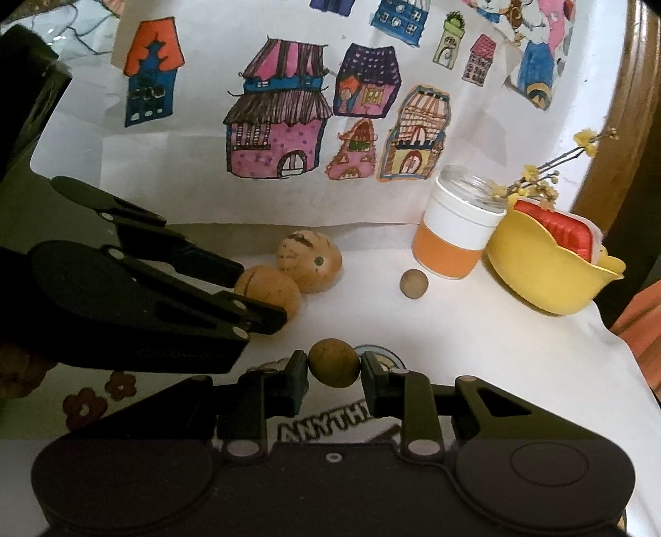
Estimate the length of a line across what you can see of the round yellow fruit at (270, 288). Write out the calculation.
Physical size ≈ 4.1 cm
Edges: (242, 274), (300, 303)
Size in pixels = √((300 − 242)² + (303 − 274)²) = 65 px
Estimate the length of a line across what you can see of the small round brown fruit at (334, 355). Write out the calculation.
Physical size ≈ 2.2 cm
Edges: (334, 338), (334, 387)
Size in pixels = 387 − 338 = 49 px
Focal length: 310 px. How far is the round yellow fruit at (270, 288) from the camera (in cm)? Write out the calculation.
Depth = focal length × physical size / size in pixels = 310 × 4.1 / 65 = 19.6 cm
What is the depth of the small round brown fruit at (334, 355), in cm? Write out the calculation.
Depth = focal length × physical size / size in pixels = 310 × 2.2 / 49 = 13.9 cm
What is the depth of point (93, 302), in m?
0.068
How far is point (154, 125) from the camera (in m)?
0.171
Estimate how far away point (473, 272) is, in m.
0.355
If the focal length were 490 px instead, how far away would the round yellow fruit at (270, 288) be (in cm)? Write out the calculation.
Depth = focal length × physical size / size in pixels = 490 × 4.1 / 65 = 30.9 cm
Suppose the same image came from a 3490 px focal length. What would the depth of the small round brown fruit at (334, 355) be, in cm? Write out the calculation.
Depth = focal length × physical size / size in pixels = 3490 × 2.2 / 49 = 156.7 cm
